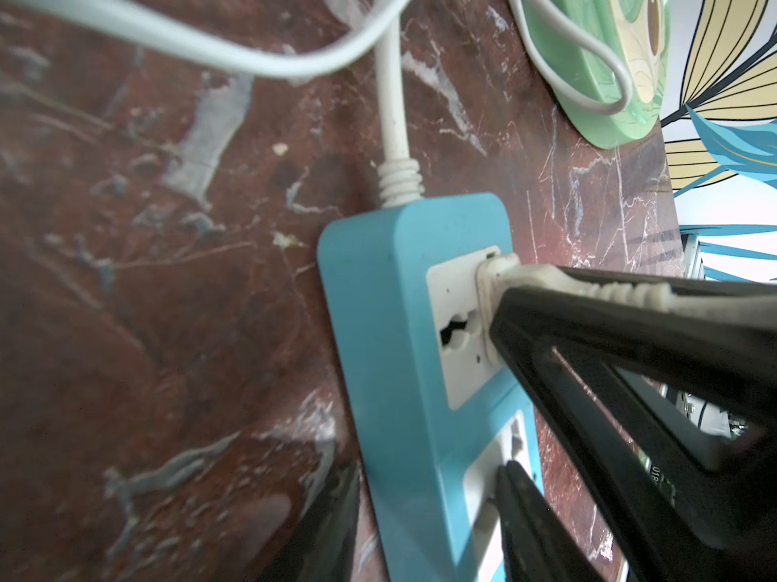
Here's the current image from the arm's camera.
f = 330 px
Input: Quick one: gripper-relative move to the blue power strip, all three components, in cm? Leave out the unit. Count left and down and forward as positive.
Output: (0, -2, -1)
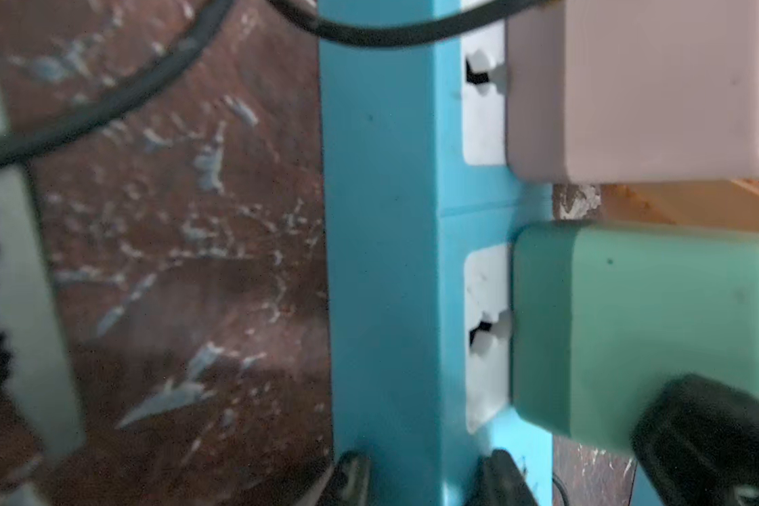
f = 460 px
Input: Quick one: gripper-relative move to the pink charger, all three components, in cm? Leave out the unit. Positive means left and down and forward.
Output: (-4, -7, 2)
